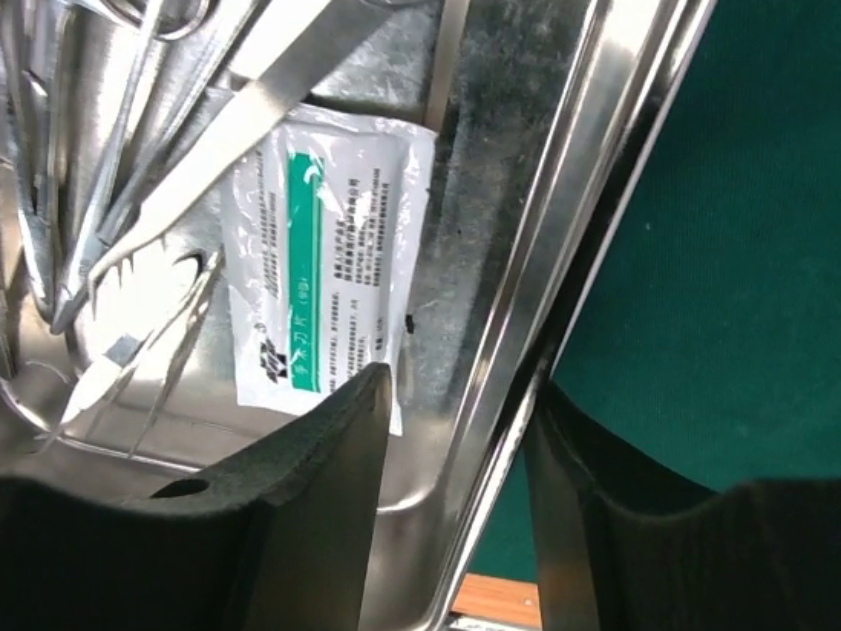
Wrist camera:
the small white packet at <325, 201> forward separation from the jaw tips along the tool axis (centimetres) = 2.9
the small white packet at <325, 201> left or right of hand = left
